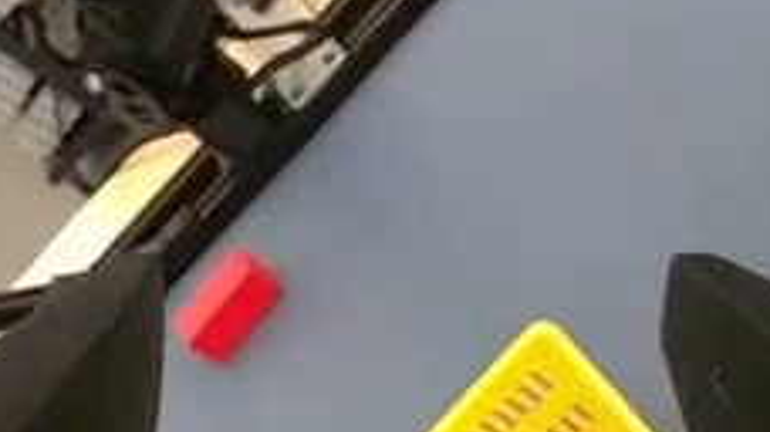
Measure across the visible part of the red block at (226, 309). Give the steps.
Real size ≈ 6.5 cm
Opposite edges: (193, 349), (265, 264)
Apparent size = √((265 - 193)² + (349 - 264)²) = 111 px
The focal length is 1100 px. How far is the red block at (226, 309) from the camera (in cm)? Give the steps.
Distance from the camera = focal length · real size / apparent size = 1100 · 6.5 / 111 = 64.4 cm
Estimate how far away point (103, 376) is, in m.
0.083
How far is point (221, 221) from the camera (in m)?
0.730
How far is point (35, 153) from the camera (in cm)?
288.8
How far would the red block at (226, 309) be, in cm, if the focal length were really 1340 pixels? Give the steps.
Distance from the camera = focal length · real size / apparent size = 1340 · 6.5 / 111 = 78.5 cm
